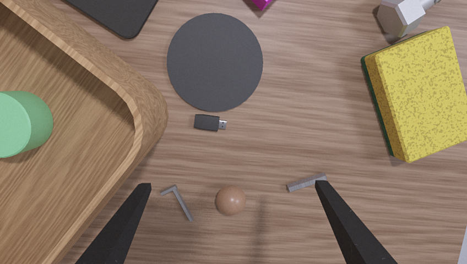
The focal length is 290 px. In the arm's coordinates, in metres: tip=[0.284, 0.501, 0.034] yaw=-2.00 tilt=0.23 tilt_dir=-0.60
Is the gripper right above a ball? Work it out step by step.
Ball: at (231, 200)
Where the gripper would land: (227, 137)
Offset right in the image ≈ 0.002 m
Offset up in the image ≈ -0.052 m
Image right, in the arm's axes = (cos(yaw), sin(yaw)) = (cos(-2.00), sin(-2.00)) = (-0.416, -0.909)
Image up, in the arm's axes = (-sin(yaw), cos(yaw)) = (0.909, -0.416)
Move = offset right × image right + offset up × image up = 0.002 × (-0.416, -0.909) + (-0.052) × (0.909, -0.416) = (-0.048, 0.020) m
Goal = tip + move = (0.284, 0.501) + (-0.048, 0.020) = (0.236, 0.521) m
Distance to move = √((-0.048)² + 0.020²) = 0.052 m
Lined up (within 0.02 m)? 0.052 ≥ 0.02, so no
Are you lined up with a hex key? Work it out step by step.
Hex key: at (179, 199)
Where the gripper would land: (227, 137)
Offset right in the image ≈ -0.047 m
Offset up in the image ≈ -0.059 m
Image right, in the arm's axes = (cos(yaw), sin(yaw)) = (cos(-2.00), sin(-2.00)) = (-0.416, -0.909)
Image up, in the arm's axes = (-sin(yaw), cos(yaw)) = (0.909, -0.416)
Move = offset right × image right + offset up × image up = -0.047 × (-0.416, -0.909) + (-0.059) × (0.909, -0.416) = (-0.034, 0.067) m
Goal = tip + move = (0.284, 0.501) + (-0.034, 0.067) = (0.250, 0.568) m
Distance to move = √((-0.034)² + 0.067²) = 0.075 m
Lined up (within 0.02 m)? 0.075 ≥ 0.02, so no
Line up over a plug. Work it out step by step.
Plug: at (208, 122)
Where the gripper would land: (227, 137)
Offset right in the image ≈ -0.017 m
Offset up in the image ≈ 0.014 m
Image right, in the arm's axes = (cos(yaw), sin(yaw)) = (cos(-2.00), sin(-2.00)) = (-0.416, -0.909)
Image up, in the arm's axes = (-sin(yaw), cos(yaw)) = (0.909, -0.416)
Move = offset right × image right + offset up × image up = -0.017 × (-0.416, -0.909) + 0.014 × (0.909, -0.416) = (0.020, 0.010) m
Goal = tip + move = (0.284, 0.501) + (0.020, 0.010) = (0.304, 0.511) m
Distance to move = √(0.020² + 0.010²) = 0.022 m
Lined up before moving (within 0.02 m)? 0.022 ≥ 0.02, so no
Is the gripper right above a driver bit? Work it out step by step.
Driver bit: at (305, 182)
Where the gripper would land: (227, 137)
Offset right in the image ≈ 0.074 m
Offset up in the image ≈ -0.044 m
Image right, in the arm's axes = (cos(yaw), sin(yaw)) = (cos(-2.00), sin(-2.00)) = (-0.416, -0.909)
Image up, in the arm's axes = (-sin(yaw), cos(yaw)) = (0.909, -0.416)
Move = offset right × image right + offset up × image up = 0.074 × (-0.416, -0.909) + (-0.044) × (0.909, -0.416) = (-0.071, -0.049) m
Goal = tip + move = (0.284, 0.501) + (-0.071, -0.049) = (0.213, 0.452) m
Distance to move = √((-0.071)² + (-0.049)²) = 0.086 m
Lined up (within 0.02 m)? 0.086 ≥ 0.02, so no
